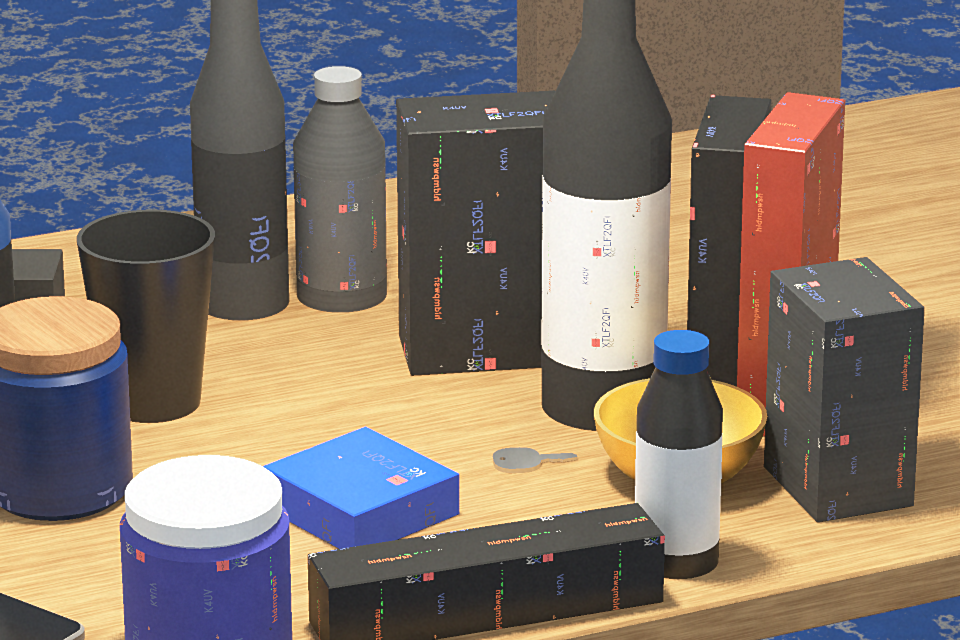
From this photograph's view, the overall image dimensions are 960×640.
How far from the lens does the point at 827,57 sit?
171.97 inches

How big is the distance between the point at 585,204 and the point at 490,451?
15.9cm

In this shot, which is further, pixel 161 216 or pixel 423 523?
pixel 161 216

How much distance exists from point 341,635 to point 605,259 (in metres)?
0.324

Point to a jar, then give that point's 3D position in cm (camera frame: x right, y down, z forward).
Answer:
(62, 409), at (-23.5, 5.0, 201.6)

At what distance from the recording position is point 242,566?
72.74 inches

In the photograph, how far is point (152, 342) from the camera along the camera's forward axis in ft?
7.014

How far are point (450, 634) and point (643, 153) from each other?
1.085ft

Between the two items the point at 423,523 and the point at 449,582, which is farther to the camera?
the point at 423,523

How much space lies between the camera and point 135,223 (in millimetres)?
2183

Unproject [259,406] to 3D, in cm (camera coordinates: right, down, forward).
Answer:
(-13.4, 5.3, 218.8)

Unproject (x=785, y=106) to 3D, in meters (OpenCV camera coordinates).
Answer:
(0.182, -0.127, 2.131)

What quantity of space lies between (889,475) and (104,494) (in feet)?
1.473

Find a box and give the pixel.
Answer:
(488, 577)

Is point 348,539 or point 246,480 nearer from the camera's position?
point 246,480

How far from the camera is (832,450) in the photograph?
203.0cm

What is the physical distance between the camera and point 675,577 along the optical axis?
6.513ft

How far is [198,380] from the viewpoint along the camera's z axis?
2.175 metres

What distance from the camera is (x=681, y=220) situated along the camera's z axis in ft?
8.053
